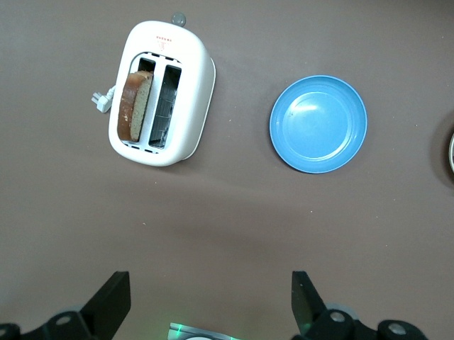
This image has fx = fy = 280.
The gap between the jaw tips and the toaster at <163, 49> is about 36cm.
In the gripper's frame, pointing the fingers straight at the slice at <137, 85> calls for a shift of 12cm to the left and 16cm up.
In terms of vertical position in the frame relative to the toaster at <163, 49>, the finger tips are further down.
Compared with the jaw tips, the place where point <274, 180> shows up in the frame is higher.
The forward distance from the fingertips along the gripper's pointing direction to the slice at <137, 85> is 23cm.
